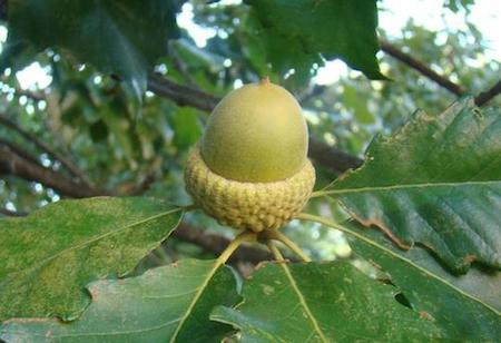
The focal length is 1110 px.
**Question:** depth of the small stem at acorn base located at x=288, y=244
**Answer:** around 8 inches

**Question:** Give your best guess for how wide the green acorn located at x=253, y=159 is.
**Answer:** around 1 inch

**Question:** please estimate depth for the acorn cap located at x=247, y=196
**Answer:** around 8 inches

